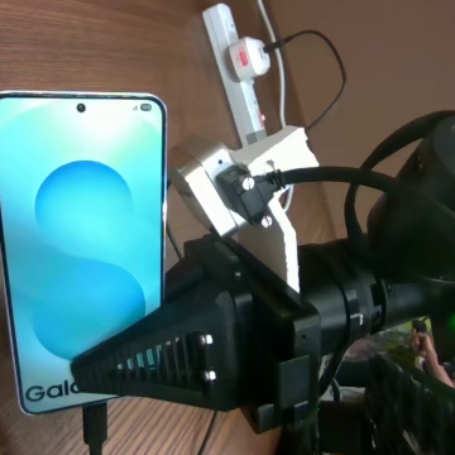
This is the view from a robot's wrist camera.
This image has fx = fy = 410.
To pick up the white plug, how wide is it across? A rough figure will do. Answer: About 5 centimetres.
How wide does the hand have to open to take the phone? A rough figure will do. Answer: About 7 centimetres.
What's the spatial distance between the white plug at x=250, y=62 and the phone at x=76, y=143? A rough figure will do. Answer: About 43 centimetres.
